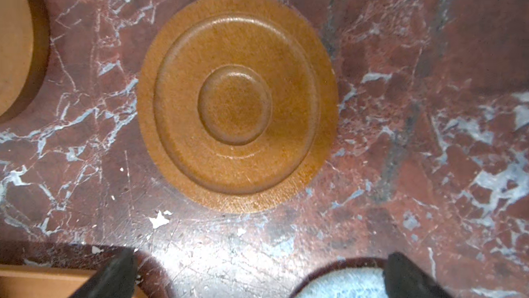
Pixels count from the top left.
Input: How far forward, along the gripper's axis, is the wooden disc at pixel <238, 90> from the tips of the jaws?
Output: 75 millimetres
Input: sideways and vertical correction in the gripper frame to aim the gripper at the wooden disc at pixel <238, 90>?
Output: left 8 millimetres / up 29 millimetres
